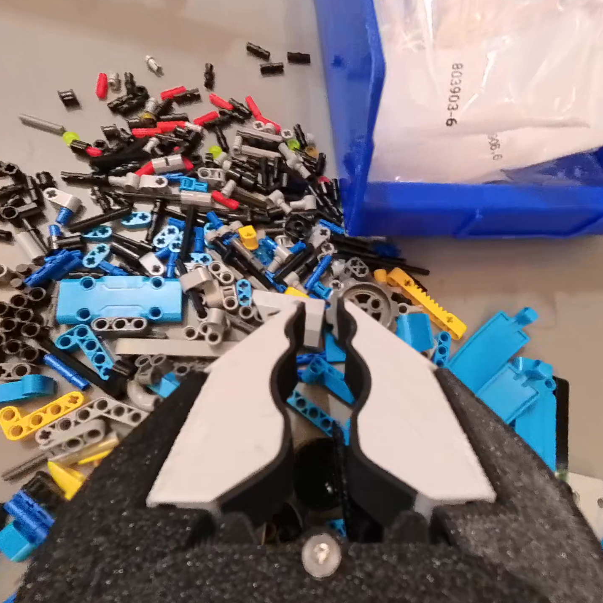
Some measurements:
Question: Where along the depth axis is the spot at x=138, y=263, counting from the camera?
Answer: 189 mm from the camera.

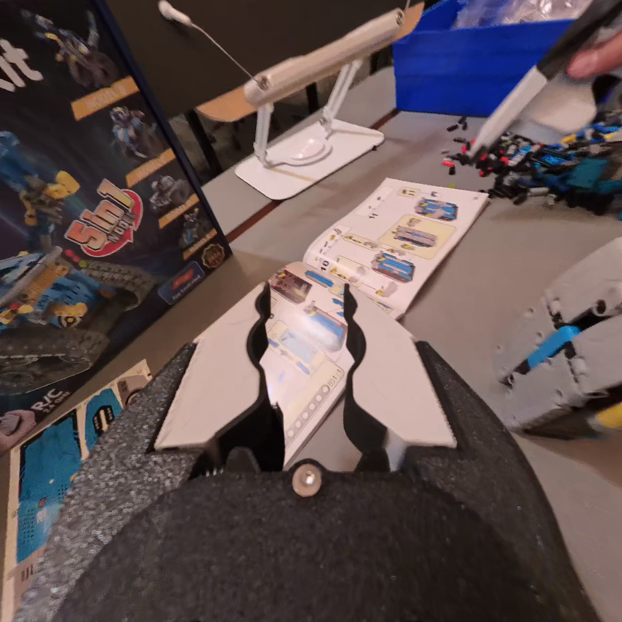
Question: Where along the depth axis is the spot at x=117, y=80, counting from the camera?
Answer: 176 mm from the camera.

